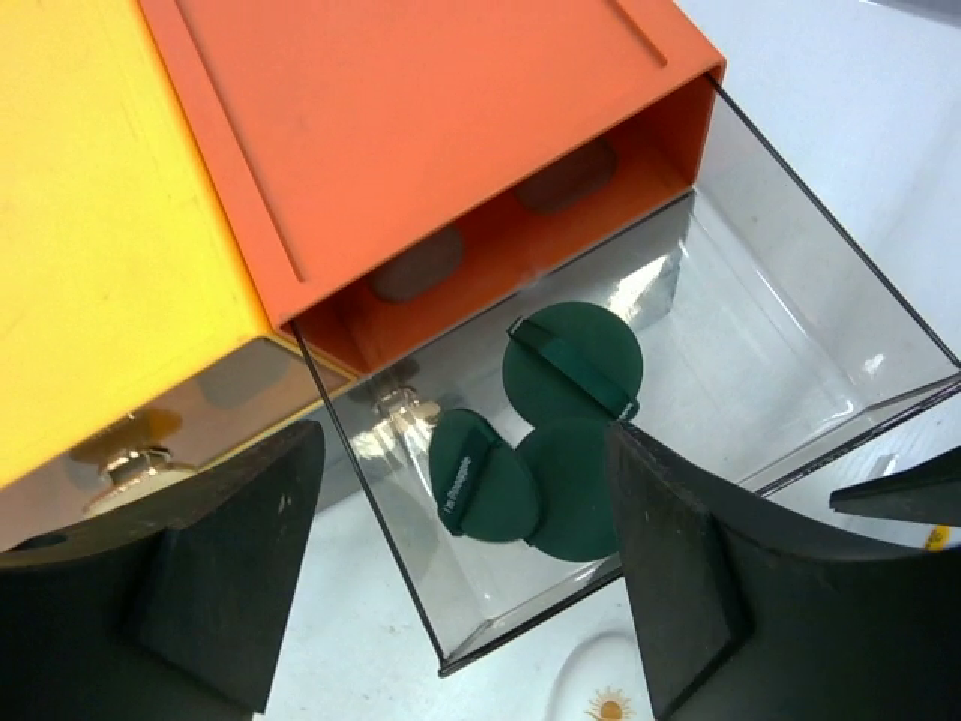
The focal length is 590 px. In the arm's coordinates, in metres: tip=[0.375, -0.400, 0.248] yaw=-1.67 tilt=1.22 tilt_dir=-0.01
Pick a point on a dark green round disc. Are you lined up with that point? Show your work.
Dark green round disc: pixel (562, 451)
Spot straight below the gripper: (510, 470)
Error right in the picture ≈ 0.018 m
Error up in the picture ≈ 0.007 m
Picture right, in the arm's axes = (cos(yaw), sin(yaw)) = (cos(-1.67), sin(-1.67)) = (-0.099, -0.995)
Picture up, in the arm's axes = (-sin(yaw), cos(yaw)) = (0.995, -0.099)
Move = error right * picture right + error up * picture up = 0.018 * (-0.099, -0.995) + 0.007 * (0.995, -0.099) = (0.005, -0.019) m
Target = tip + move = (0.375, -0.400) + (0.005, -0.019) = (0.380, -0.419) m
Length of the move = sqrt(0.005^2 + (-0.019)^2) = 0.01965 m
Lined up (within 0.02 m)? 0.01965 < 0.02, so yes
